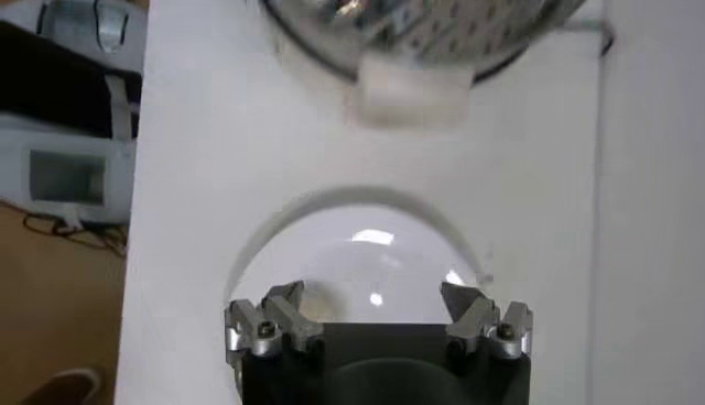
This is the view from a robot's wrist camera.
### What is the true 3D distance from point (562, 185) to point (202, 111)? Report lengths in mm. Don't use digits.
Four hundred seventy-four millimetres.

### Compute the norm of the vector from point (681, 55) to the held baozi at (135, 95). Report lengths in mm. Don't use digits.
Not visible.

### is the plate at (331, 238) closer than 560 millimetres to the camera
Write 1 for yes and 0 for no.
1

